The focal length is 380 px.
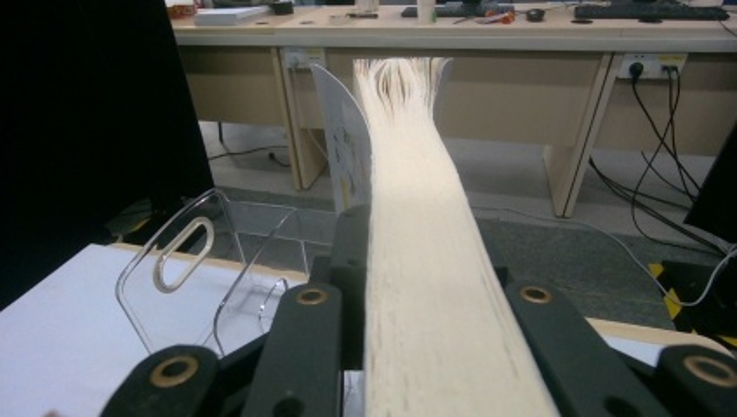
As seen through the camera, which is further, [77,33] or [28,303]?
[77,33]

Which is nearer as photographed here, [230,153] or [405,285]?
[405,285]

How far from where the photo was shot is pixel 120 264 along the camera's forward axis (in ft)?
1.638

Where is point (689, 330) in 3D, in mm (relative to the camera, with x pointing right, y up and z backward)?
(938, -356, -1097)

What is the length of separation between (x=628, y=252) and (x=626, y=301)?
0.260 meters

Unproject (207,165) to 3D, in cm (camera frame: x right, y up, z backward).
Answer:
(-60.6, 16.4, -142.6)

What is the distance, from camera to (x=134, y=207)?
158.0 centimetres

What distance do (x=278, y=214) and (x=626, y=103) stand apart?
1358mm

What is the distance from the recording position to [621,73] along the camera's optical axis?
1206mm

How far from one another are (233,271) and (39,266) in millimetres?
1202

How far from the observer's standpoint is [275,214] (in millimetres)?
373

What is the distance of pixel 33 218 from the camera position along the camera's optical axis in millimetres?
1199

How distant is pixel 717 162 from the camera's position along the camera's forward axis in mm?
1088

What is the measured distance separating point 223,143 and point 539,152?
183.5 cm

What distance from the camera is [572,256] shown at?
4.580 feet

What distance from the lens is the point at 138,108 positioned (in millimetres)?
1318

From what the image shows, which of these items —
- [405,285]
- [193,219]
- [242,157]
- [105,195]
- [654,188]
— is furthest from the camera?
[242,157]
